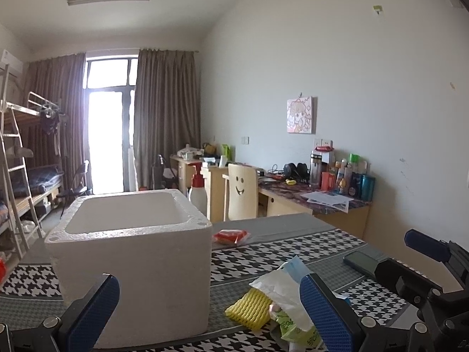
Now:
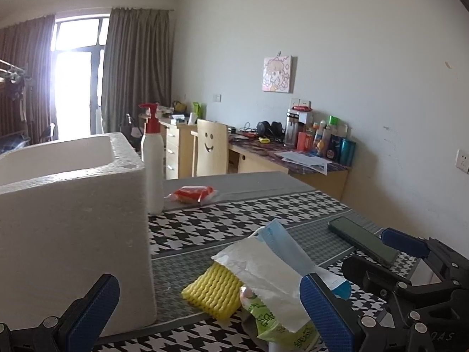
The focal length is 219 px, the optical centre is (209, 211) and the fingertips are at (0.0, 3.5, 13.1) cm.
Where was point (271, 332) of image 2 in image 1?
[290, 333]
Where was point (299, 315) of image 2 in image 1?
[308, 318]
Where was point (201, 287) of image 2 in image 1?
[240, 307]
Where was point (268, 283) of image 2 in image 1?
[289, 299]
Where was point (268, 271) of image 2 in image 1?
[289, 291]
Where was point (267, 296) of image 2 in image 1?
[288, 308]
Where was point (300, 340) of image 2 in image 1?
[311, 339]
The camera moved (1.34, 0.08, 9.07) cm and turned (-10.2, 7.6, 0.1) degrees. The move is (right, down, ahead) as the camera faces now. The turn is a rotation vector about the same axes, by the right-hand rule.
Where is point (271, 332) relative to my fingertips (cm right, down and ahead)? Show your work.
Same point in image 1: (290, 333)
Lens distortion: too large to triangulate
Estimated depth ≈ 15.9 cm
Right of the camera ≈ 5.2 cm
Down from the camera ≈ 10.1 cm
From the fingertips = (right, down, depth) - fingertips = (5.2, 10.1, 15.9) - (0.0, 3.5, 13.1) = (5.2, 6.6, 2.8) cm
Is that point where the fingertips would close? no
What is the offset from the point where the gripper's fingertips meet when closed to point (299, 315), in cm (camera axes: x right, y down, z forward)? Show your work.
Same point in image 1: (308, 318)
Lens distortion: too large to triangulate
Estimated depth ≈ 15.0 cm
Right of the camera ≈ 7.2 cm
Down from the camera ≈ 8.2 cm
From the fingertips = (right, down, depth) - fingertips = (7.2, 8.2, 15.0) - (0.0, 3.5, 13.1) = (7.2, 4.7, 1.9) cm
Is that point where the fingertips would close? no
